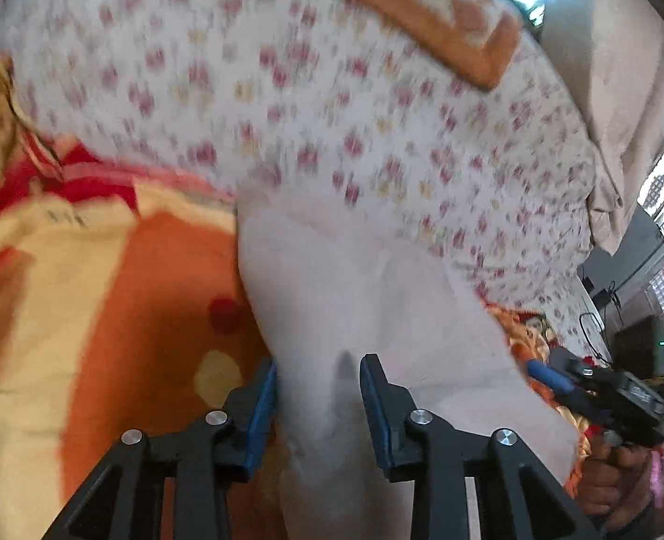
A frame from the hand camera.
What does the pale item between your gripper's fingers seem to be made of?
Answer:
It seems to be made of soft, thin fabric.
Let me know the depth of pixel (75, 307). Answer in cm. Leave out the unit.
Answer:
12.1
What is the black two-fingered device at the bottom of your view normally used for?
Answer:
It is a gripper, used for grasping and holding objects.
Depth estimate for the spot located at (322, 90), please. Answer in cm. Leave out the unit.
Answer:
28.9
I'd like to know the distance between the spot located at (346, 279) and the spot located at (322, 90). Answer in cm. Leave out the unit.
Answer:
24.0
Please report the distance between the lens and the spot located at (346, 279). Answer in cm. Leave out the unit.
Answer:
18.3
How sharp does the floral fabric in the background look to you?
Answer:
Somewhat soft and blurry
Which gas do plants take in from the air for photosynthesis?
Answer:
Carbon dioxide
